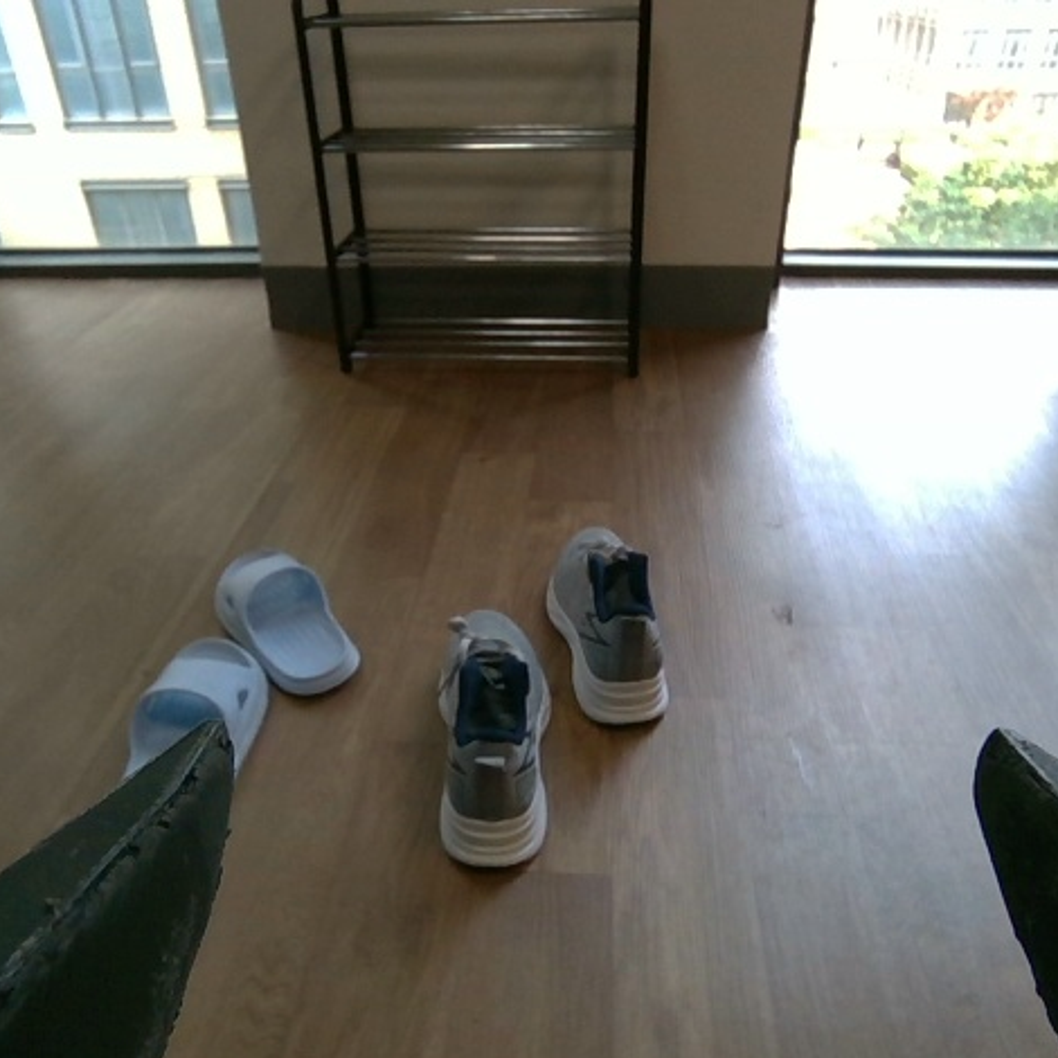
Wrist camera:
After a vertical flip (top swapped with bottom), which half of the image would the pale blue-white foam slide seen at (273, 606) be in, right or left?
Left
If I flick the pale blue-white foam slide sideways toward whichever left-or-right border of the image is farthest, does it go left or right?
Right
